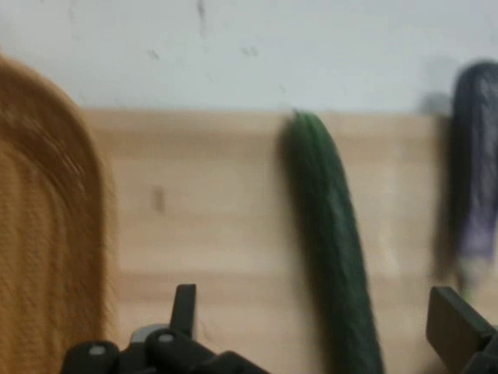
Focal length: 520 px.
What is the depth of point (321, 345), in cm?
38.8
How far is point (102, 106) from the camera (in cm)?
44.1
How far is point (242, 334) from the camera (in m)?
0.386
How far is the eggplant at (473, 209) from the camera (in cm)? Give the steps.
Physical span ≈ 17.9 cm
Edges: (473, 64), (473, 290)
Span in pixels = 290 − 64 = 226 px
Distance = focal length × physical span ÷ span in pixels = 520 × 17.9 ÷ 226 = 41.2 cm
